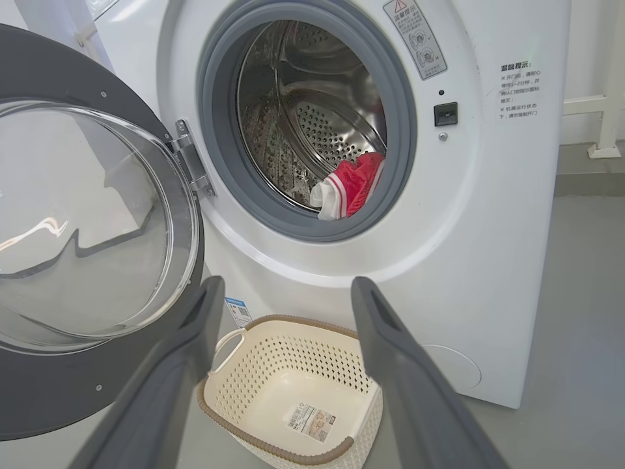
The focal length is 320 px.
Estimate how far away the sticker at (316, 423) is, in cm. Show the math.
Physical size ≈ 7.0 cm
Endpoints: (293, 413), (330, 430)
Apparent size = √((330 - 293)² + (430 - 413)²) = 41 px
Depth = focal length · physical size / apparent size = 320 · 7.0 / 41 = 54.6 cm
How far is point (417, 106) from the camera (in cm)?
31.9
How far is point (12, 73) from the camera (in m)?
0.302
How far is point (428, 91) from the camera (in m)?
0.305
